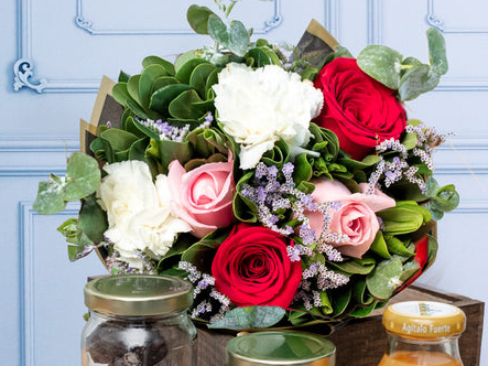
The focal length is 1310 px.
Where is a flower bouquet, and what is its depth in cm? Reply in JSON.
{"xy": [262, 173], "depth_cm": 66.7}
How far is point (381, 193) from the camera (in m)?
0.702
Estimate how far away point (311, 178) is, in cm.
68.7
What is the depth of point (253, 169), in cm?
67.4
